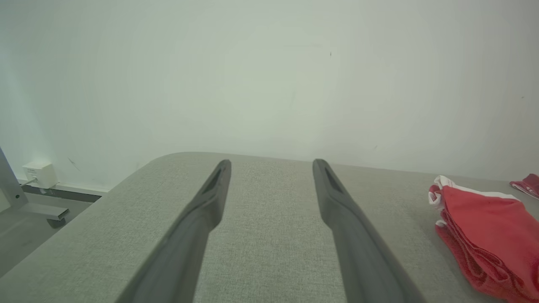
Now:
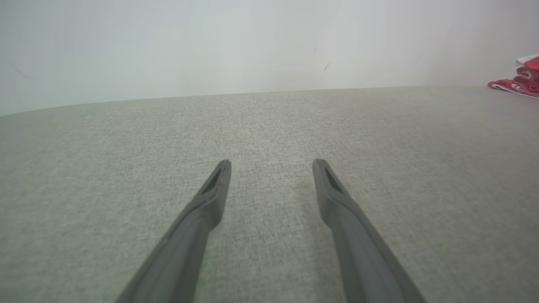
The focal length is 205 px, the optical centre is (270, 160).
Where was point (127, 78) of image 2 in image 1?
[243, 137]
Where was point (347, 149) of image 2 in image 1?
[368, 212]
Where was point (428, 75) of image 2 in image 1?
[467, 164]
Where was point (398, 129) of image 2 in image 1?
[402, 207]
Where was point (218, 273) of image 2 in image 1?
[311, 242]
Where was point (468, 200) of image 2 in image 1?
[417, 246]
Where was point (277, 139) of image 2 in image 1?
hidden
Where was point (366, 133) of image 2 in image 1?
[382, 205]
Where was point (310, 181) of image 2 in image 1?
hidden
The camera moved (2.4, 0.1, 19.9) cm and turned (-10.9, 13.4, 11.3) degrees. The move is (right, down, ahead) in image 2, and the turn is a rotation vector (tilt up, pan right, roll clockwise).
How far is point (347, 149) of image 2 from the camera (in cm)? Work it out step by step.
Match in image 1: (368, 212)
Lens distortion: small
With the camera's turn undone = (368, 212) rotated by (10.9, -13.4, -11.3) degrees = (317, 156)
Parallax in x = 317 − 347 = -30 px
Pixels from centre = 317 − 270 = 47 px
Depth = (focal length × move right − pixels from centre × move ahead) / parallax = (205 × 2.4 − 47 × 19.9) / (-30) = (492 − 935.3) / (-30) = -443.3 / (-30) = 14.8 cm
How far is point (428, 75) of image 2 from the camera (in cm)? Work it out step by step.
Match in image 1: (467, 164)
Lens distortion: too large to triangulate
Depth ≈ 52.6 cm
